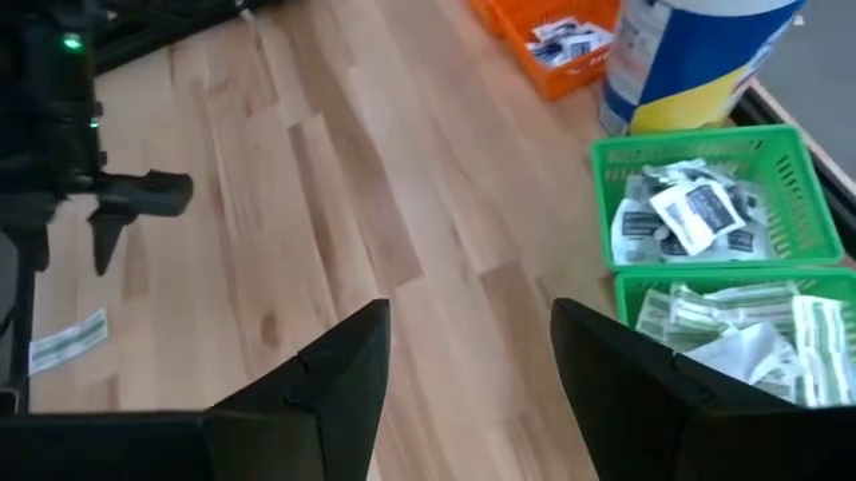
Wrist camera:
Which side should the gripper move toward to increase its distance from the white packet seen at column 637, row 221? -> left
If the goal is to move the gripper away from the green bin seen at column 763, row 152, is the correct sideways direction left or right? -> left
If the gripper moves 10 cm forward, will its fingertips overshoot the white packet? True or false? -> False.
